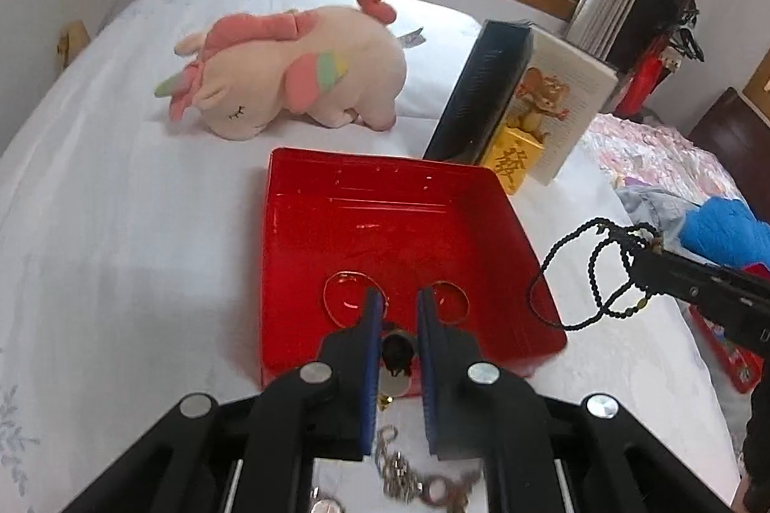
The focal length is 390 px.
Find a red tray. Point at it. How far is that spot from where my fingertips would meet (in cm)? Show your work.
Where the fingertips would meet: at (396, 308), depth: about 13.1 cm
Red tray: at (408, 223), depth: about 43.9 cm
Ahead = object depth - fingertip depth = 43.9 - 13.1 = 30.8 cm
Right of the fingertips: about 1.3 cm
Down from the fingertips: about -1.7 cm
Distance = sqrt(ahead^2 + right^2 + down^2) = sqrt(30.8^2 + 1.3^2 + (-1.7)^2) = 30.9 cm
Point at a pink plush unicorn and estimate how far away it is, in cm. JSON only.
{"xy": [331, 64], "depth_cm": 40.9}
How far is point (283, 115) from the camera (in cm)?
50.6
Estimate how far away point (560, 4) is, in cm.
187.5
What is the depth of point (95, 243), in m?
0.297
